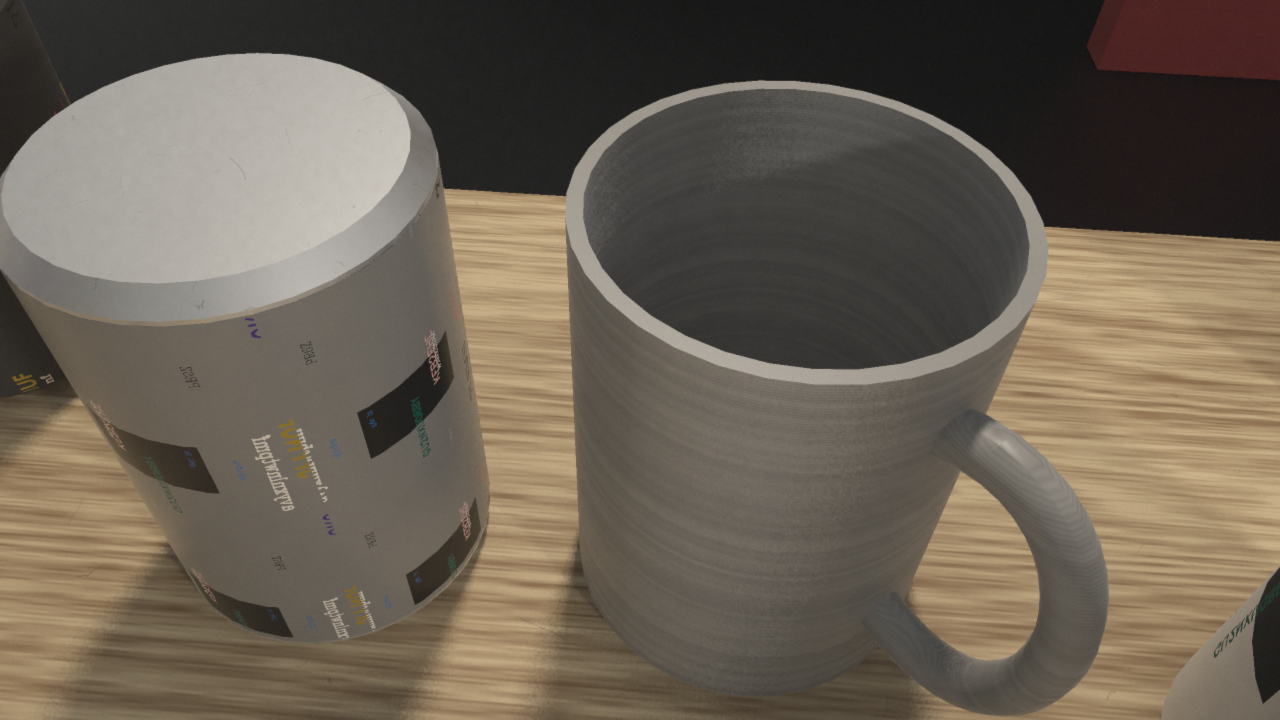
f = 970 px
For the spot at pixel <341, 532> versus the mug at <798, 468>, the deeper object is the spot at pixel <341, 532>.
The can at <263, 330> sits 14.8 cm from the camera.
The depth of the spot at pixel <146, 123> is 17.0 cm.
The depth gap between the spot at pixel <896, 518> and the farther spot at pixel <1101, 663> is 5.1 cm.
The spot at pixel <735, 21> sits 168.9 cm from the camera.
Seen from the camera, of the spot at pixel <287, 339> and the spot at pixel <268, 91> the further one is the spot at pixel <268, 91>.
